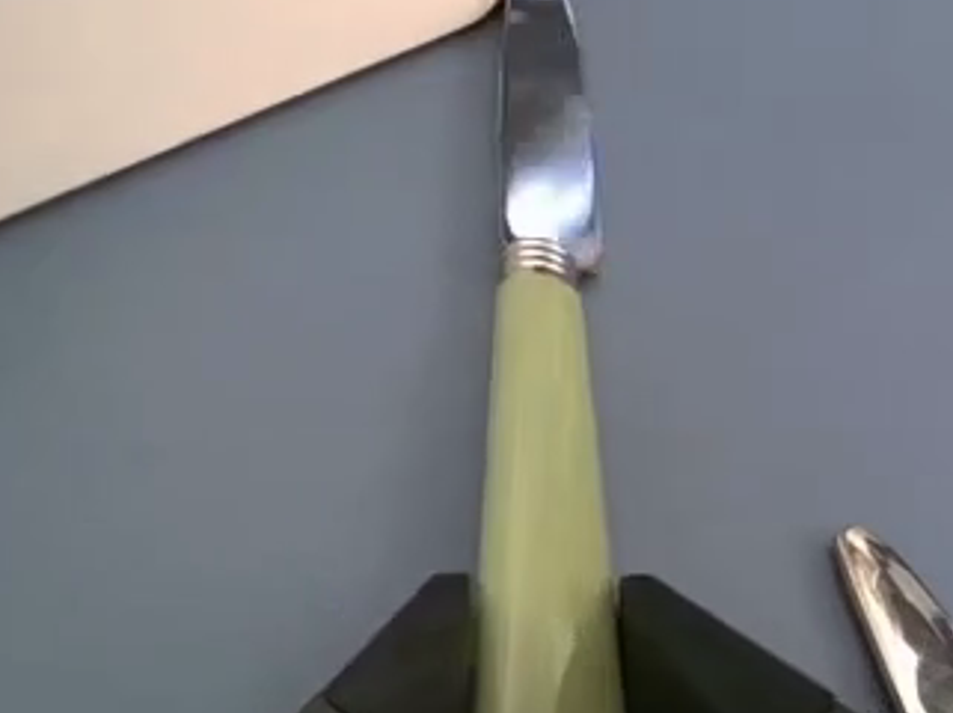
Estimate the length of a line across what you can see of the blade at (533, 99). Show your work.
Real size ≈ 1.3 cm
Edges: (504, 101), (587, 98)
Size in pixels = √((587 − 504)² + (101 − 98)²) = 83 px
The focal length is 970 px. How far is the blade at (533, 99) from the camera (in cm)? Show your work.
Depth = focal length × real size ÷ size in pixels = 970 × 1.3 ÷ 83 = 15.2 cm
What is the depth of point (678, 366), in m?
0.125
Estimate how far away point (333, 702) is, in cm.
7.4
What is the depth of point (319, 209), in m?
0.141
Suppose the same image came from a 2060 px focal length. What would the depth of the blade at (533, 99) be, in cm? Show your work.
Depth = focal length × real size ÷ size in pixels = 2060 × 1.3 ÷ 83 = 32.3 cm
